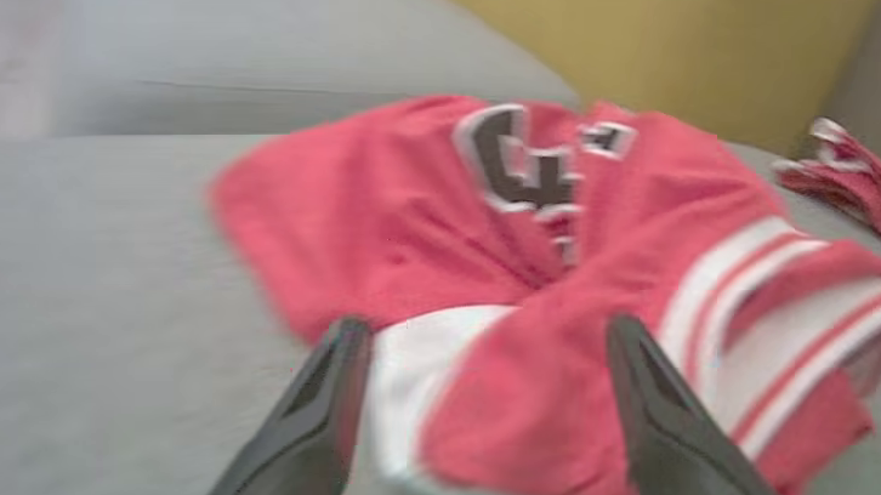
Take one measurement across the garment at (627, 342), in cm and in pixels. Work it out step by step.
True size: about 24.8 cm
Edge pixels: (234, 165), (850, 442)
Size in pixels = sqrt((850 - 234)^2 + (442 - 165)^2) = 675 px
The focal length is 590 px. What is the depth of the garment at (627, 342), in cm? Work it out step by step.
Distance from the camera = focal length * true size / size in pixels = 590 * 24.8 / 675 = 21.7 cm
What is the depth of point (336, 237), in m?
0.23
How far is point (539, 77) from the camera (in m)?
0.74
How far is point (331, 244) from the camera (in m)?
0.22
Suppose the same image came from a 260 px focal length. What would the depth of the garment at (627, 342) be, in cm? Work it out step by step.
Distance from the camera = focal length * true size / size in pixels = 260 * 24.8 / 675 = 9.6 cm
